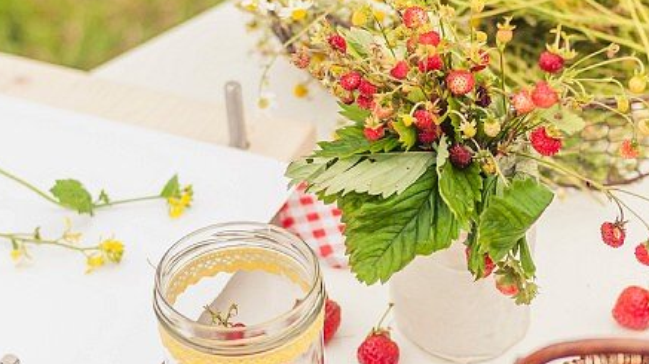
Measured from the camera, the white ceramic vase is 1.24 meters away.
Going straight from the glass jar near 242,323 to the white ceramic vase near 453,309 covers 0.11 meters.
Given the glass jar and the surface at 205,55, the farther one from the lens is the surface at 205,55.
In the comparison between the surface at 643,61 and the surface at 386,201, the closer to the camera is the surface at 386,201.
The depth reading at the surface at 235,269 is 1.23 meters.
